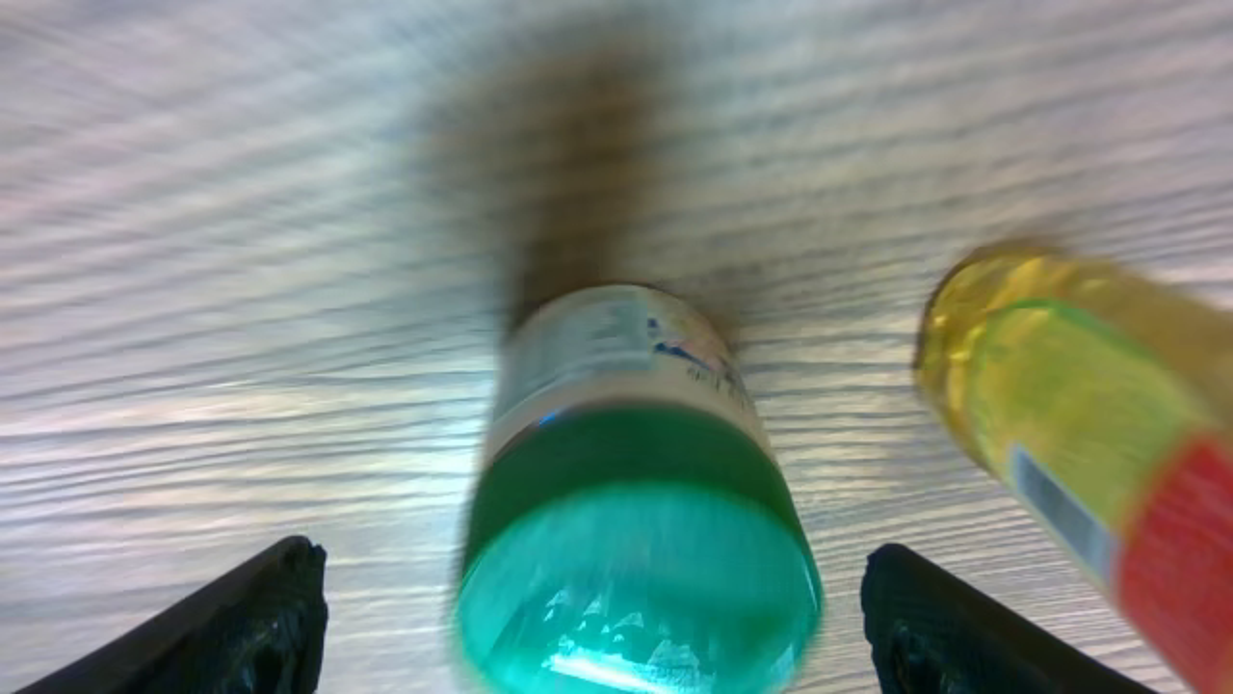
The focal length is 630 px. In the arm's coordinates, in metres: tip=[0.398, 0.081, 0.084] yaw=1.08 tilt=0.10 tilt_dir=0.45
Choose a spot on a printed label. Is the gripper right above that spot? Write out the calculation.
Printed label: pixel (613, 346)
Going straight down, the gripper lands at: (608, 556)
Error right in the image ~ 0.004 m
Error up in the image ~ 0.014 m
Image right, in the arm's axes = (cos(yaw), sin(yaw)) = (cos(1.08), sin(1.08)) = (0.471, 0.882)
Image up, in the arm's axes = (-sin(yaw), cos(yaw)) = (-0.882, 0.471)
Move = error right * image right + error up * image up = 0.004 * (0.471, 0.882) + 0.014 * (-0.882, 0.471) = (-0.010, 0.010) m
Target = tip + move = (0.398, 0.081) + (-0.010, 0.010) = (0.388, 0.091) m
Distance to move = sqrt((-0.010)**2 + 0.010**2) = 0.014 m
Lined up (within 0.02 m)? 0.014 < 0.02, so yes
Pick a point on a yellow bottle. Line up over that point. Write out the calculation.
Yellow bottle: pixel (1075, 359)
Going straight down, the gripper lands at: (608, 556)
Error right in the image ~ 0.102 m
Error up in the image ~ 0.011 m
Image right, in the arm's axes = (cos(yaw), sin(yaw)) = (cos(1.08), sin(1.08)) = (0.471, 0.882)
Image up, in the arm's axes = (-sin(yaw), cos(yaw)) = (-0.882, 0.471)
Move = error right * image right + error up * image up = 0.102 * (0.471, 0.882) + 0.011 * (-0.882, 0.471) = (0.038, 0.095) m
Target = tip + move = (0.398, 0.081) + (0.038, 0.095) = (0.436, 0.176) m
Distance to move = sqrt(0.038**2 + 0.095**2) = 0.102 m
Lined up already (within 0.02 m)? 0.102 >= 0.02, so no
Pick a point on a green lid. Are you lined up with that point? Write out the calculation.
Green lid: pixel (640, 588)
Going straight down, the gripper lands at: (608, 556)
Error right in the image ~ 0.005 m
Error up in the image ~ -0.005 m
Image right, in the arm's axes = (cos(yaw), sin(yaw)) = (cos(1.08), sin(1.08)) = (0.471, 0.882)
Image up, in the arm's axes = (-sin(yaw), cos(yaw)) = (-0.882, 0.471)
Move = error right * image right + error up * image up = 0.005 * (0.471, 0.882) + (-0.005) * (-0.882, 0.471) = (0.007, 0.002) m
Target = tip + move = (0.398, 0.081) + (0.007, 0.002) = (0.405, 0.083) m
Distance to move = sqrt(0.007**2 + 0.002**2) = 0.007 m
Lined up (within 0.02 m)? 0.007 < 0.02, so yes
